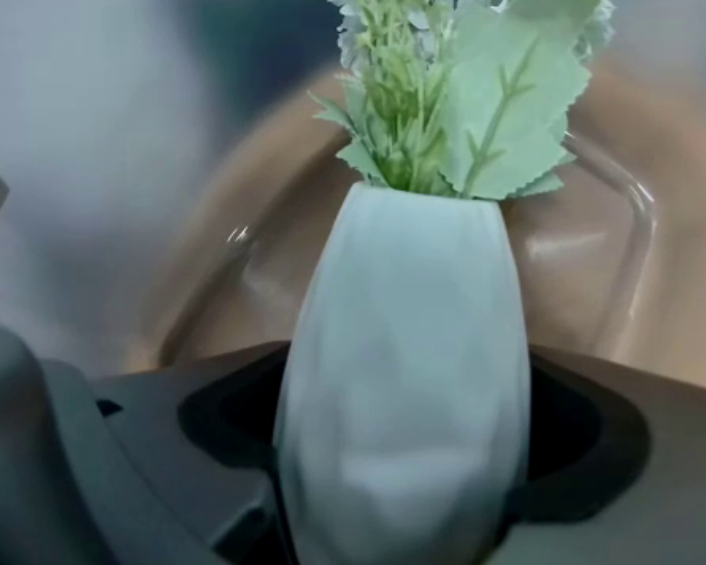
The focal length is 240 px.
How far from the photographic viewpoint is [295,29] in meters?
0.239

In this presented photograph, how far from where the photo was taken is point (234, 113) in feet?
0.874

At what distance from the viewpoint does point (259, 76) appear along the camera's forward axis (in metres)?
0.256

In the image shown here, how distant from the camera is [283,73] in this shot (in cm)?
25.2

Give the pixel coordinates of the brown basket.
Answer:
(606, 267)
